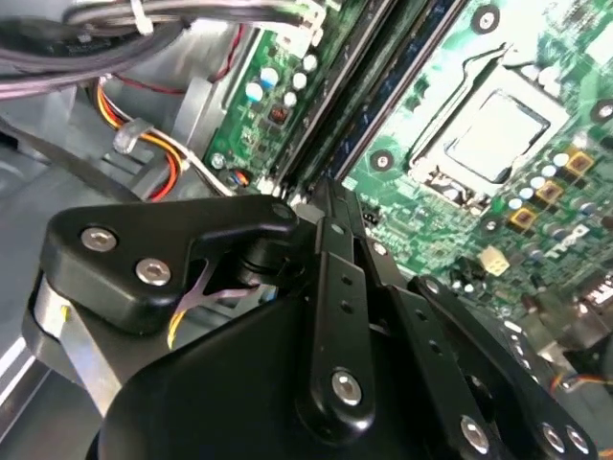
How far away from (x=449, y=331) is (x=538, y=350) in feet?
0.54

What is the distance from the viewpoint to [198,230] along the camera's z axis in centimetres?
9.2

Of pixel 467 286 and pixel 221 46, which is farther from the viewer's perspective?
pixel 467 286

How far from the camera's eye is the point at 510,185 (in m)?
0.20

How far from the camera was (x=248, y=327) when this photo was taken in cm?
7.7

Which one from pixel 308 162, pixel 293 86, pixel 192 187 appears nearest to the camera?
pixel 293 86

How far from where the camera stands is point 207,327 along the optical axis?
261 millimetres

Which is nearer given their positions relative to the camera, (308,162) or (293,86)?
(293,86)

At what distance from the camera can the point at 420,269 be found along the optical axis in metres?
0.23

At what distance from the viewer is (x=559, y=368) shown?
0.22 meters

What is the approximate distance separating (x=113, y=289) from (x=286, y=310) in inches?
1.43

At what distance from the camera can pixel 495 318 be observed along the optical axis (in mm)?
255

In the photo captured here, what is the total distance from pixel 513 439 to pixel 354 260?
0.210 ft

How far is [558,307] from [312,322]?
0.701 feet

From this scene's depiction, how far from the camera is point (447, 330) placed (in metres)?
0.11

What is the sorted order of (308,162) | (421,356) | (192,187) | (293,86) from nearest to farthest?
(421,356), (293,86), (308,162), (192,187)

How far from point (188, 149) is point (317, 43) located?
0.09 m

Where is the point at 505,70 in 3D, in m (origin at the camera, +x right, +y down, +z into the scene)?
(0.089, -0.069, 0.166)

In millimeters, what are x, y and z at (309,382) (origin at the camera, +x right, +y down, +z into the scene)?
(1, 26, 63)

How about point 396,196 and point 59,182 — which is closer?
point 59,182

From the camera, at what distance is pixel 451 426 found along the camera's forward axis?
0.216 feet

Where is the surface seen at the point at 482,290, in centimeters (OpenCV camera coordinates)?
(11.2, 4.1, 24.0)

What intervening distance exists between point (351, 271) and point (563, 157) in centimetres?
14.9
